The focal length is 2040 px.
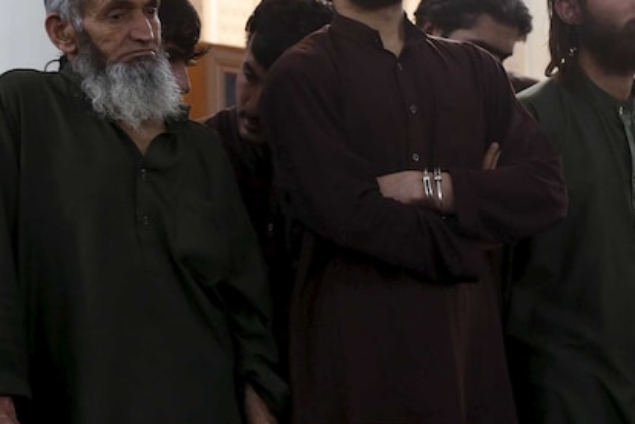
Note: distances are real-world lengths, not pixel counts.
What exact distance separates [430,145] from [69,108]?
30.9 inches

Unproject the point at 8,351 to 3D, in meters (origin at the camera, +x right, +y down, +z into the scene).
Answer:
(-0.62, 0.28, 4.05)

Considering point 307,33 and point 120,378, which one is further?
point 307,33

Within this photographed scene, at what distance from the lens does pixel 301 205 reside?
4.26m

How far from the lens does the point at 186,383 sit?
4.21m

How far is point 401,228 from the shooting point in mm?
4166

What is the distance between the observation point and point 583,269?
4.65 metres

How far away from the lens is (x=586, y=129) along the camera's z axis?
190 inches

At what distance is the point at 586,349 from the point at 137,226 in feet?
3.49

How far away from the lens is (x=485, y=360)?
4.35m

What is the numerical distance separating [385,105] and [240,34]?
11.4 feet

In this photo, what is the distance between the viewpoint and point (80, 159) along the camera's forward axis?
4.33 m

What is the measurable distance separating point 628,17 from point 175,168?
1247 mm

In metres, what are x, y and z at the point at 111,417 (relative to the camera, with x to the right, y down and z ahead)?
(-0.42, 0.42, 4.16)

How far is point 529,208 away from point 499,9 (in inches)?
47.0

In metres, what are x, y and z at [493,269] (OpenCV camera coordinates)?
(0.40, 0.13, 4.68)

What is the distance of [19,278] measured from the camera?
14.0 feet

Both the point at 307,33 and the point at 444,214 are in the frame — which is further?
the point at 307,33

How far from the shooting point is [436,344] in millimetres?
4224

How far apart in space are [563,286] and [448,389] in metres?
0.56
